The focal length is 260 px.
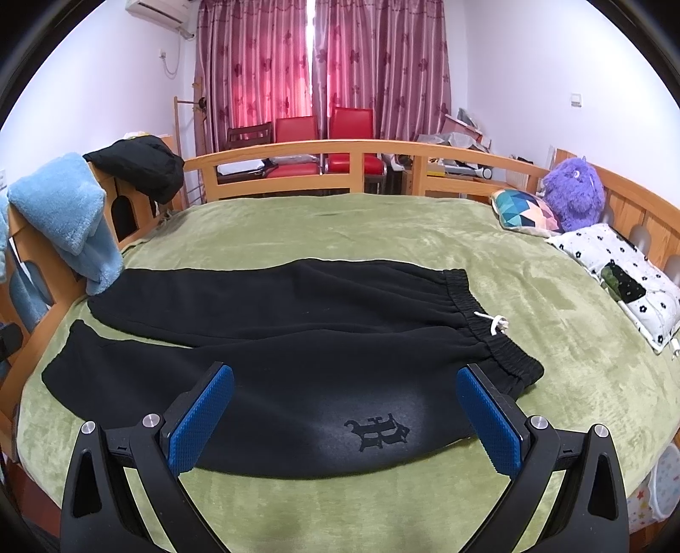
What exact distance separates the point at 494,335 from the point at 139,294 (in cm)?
77.9

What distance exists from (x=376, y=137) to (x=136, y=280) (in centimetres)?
224.7

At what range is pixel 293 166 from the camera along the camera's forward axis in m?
1.723

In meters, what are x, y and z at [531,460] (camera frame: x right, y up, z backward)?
(0.054, -0.049, -0.049)

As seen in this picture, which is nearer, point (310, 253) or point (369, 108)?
point (310, 253)

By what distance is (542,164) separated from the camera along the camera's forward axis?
1.165 metres

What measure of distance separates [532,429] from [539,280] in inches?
27.25

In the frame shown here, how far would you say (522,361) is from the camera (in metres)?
0.325

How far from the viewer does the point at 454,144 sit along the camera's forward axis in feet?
5.473

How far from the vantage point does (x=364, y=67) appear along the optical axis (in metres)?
1.682

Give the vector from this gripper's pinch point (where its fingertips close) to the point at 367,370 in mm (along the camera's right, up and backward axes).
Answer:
(30, -75, -221)

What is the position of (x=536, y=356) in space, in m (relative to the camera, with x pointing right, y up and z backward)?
(0.343, -0.120, -0.369)

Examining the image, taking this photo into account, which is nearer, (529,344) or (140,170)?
(529,344)

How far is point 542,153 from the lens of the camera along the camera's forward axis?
113.2cm

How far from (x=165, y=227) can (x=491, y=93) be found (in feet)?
8.217

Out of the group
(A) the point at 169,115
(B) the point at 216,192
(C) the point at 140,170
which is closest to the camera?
(C) the point at 140,170

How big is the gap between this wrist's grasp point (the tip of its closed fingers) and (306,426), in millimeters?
199

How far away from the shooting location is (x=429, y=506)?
0.203m

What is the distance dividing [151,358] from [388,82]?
2.543 m

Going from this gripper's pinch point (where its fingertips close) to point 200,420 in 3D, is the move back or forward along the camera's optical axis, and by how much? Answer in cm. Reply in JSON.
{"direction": "back", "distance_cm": 5.2}

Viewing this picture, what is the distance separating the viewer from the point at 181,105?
59.98 inches

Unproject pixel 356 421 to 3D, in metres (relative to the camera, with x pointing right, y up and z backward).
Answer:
(0.014, -0.161, -0.293)

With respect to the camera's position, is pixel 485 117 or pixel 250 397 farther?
pixel 485 117

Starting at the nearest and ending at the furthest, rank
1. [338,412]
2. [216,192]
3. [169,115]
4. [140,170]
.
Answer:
[338,412] → [140,170] → [216,192] → [169,115]

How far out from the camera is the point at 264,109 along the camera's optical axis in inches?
73.38

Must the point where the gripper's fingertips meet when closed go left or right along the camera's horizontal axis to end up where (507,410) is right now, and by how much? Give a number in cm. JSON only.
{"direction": "right", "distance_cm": 5.6}

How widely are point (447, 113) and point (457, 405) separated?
262.1cm
